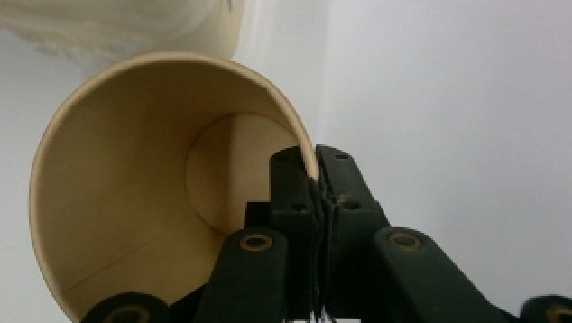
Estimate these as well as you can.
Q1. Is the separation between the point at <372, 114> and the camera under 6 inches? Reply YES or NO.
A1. NO

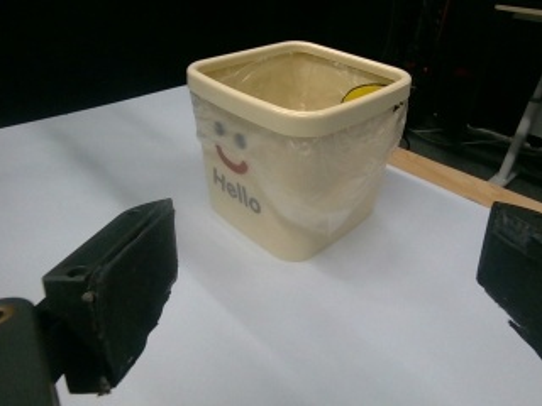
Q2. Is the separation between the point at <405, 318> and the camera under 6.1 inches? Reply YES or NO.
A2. NO

